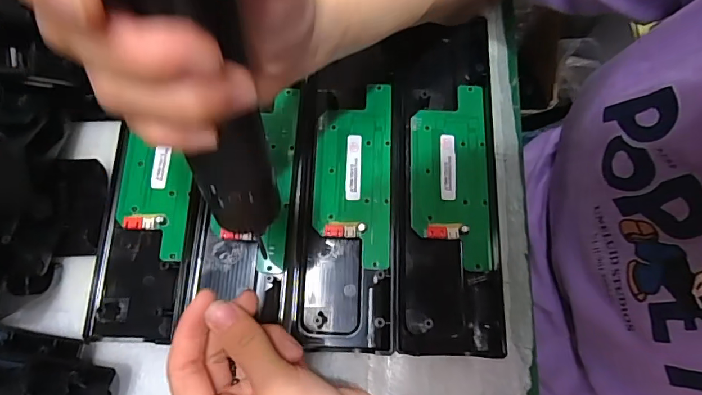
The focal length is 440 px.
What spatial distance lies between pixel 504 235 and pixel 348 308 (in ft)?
0.395

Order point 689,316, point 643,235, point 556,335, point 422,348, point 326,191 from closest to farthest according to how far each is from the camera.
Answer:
point 689,316, point 643,235, point 422,348, point 326,191, point 556,335

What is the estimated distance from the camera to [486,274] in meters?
0.296

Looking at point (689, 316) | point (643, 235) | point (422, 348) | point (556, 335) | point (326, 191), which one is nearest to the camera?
point (689, 316)

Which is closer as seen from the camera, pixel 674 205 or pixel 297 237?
pixel 674 205

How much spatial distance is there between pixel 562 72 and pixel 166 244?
3.381 feet

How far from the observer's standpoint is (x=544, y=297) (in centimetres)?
37.4

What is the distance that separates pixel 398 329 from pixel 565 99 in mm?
1003

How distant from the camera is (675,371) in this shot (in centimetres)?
23.4

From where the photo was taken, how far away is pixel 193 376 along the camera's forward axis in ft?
0.735

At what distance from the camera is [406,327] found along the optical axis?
29.4cm

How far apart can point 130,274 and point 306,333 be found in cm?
13.1

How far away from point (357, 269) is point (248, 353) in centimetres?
10.9

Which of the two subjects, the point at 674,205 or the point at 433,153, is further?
the point at 433,153

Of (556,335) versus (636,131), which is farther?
(556,335)

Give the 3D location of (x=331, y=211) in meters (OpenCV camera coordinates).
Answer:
(-0.014, 0.010, 0.310)

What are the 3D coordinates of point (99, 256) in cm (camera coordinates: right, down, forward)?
(-17.9, 4.2, 31.4)

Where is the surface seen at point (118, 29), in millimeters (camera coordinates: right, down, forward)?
(-64, -46, 122)

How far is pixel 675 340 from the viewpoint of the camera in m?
0.231

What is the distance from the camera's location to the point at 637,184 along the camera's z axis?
0.249 m

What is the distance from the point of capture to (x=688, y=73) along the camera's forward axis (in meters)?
0.221

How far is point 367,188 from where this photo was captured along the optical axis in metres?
0.315

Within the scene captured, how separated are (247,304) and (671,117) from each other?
0.240 meters
